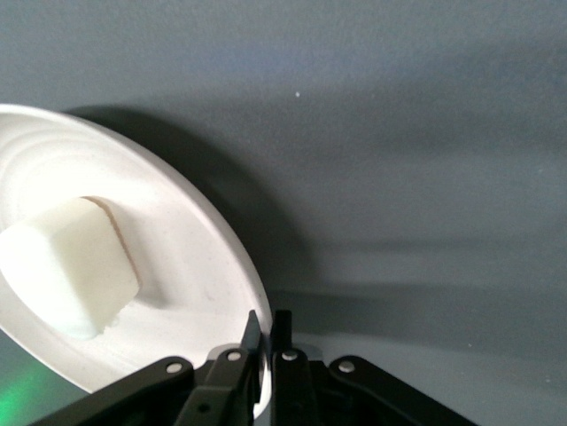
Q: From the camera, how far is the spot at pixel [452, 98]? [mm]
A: Approximately 106 millimetres.
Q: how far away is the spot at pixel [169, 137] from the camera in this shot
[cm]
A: Somewhere near 13.9 centimetres.
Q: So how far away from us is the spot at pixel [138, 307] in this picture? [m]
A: Approximately 0.190 metres.
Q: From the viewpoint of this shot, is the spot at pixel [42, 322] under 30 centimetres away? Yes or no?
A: Yes
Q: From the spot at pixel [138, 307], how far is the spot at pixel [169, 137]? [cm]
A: About 10.4 centimetres apart.
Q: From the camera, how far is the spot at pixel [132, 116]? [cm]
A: The camera is 13.9 centimetres from the spot at pixel [132, 116].
